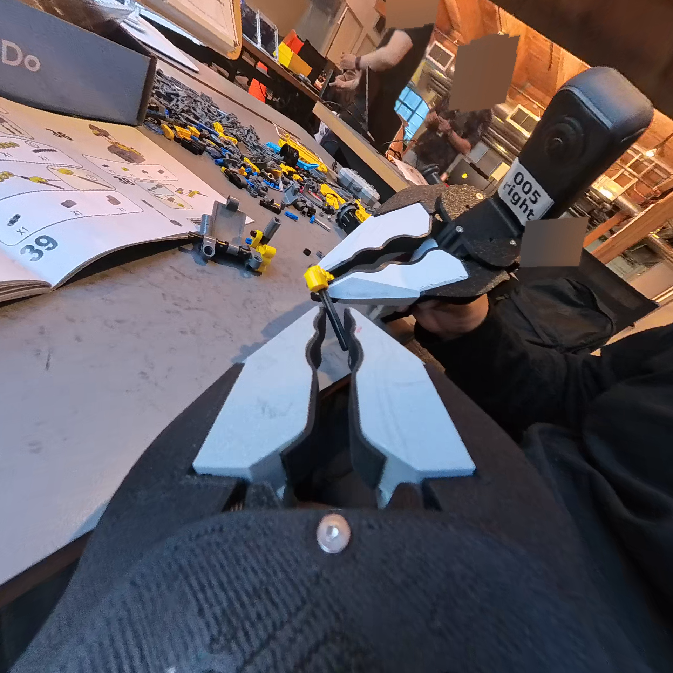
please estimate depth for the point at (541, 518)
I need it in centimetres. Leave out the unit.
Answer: 5.6
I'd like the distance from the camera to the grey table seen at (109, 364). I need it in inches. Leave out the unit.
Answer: 4.5
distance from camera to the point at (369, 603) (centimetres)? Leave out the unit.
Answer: 4.2
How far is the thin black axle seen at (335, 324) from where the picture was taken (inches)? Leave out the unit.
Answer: 5.6
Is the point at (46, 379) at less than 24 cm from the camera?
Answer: Yes.
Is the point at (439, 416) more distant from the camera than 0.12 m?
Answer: No.
